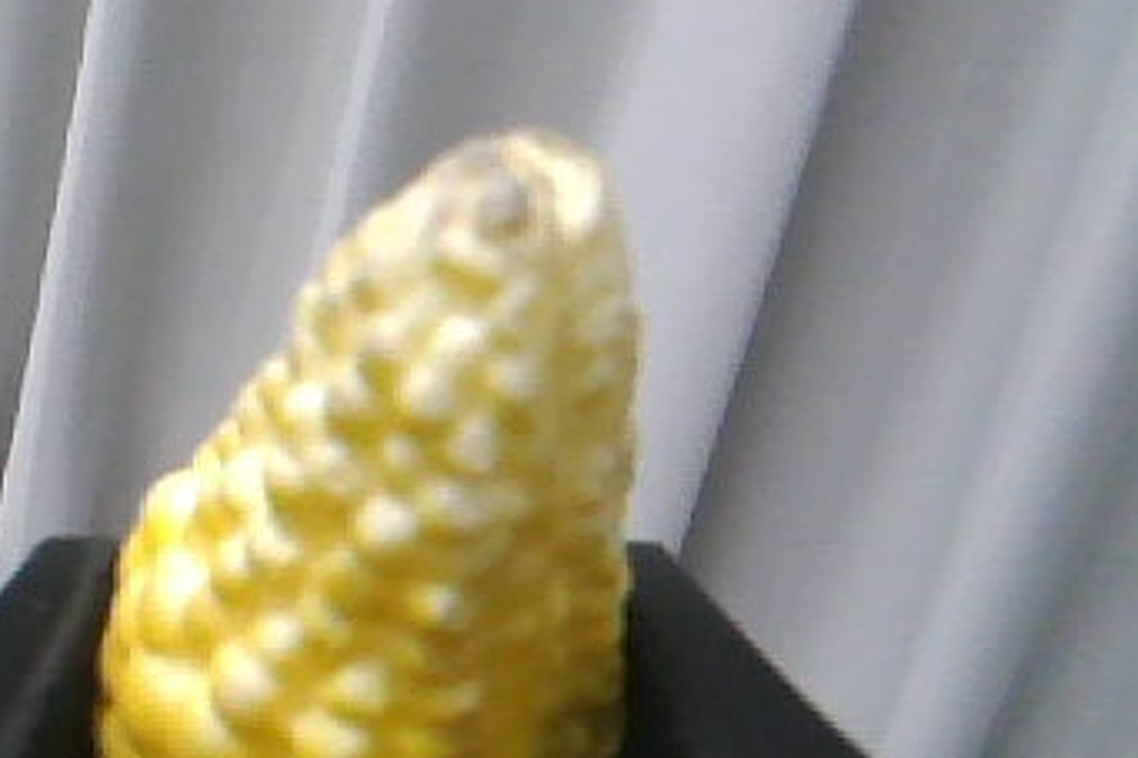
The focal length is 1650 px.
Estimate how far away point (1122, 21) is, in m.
0.52
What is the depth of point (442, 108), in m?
0.61
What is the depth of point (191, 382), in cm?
73.2
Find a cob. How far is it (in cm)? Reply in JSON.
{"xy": [362, 666], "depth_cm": 9.1}
